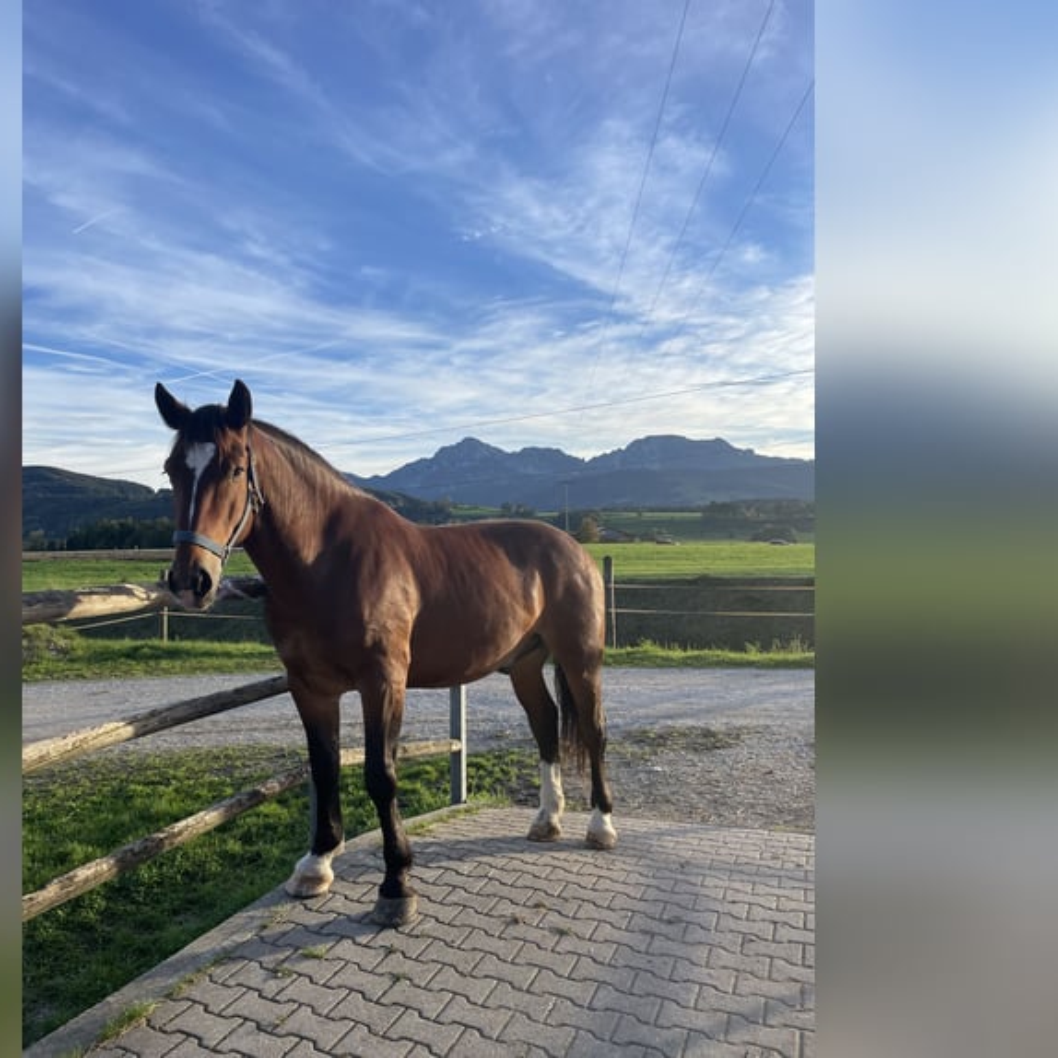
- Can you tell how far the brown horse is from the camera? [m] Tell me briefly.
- The brown horse sits about 3.55 meters away.
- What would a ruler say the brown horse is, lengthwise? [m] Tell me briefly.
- About 2.60 meters.
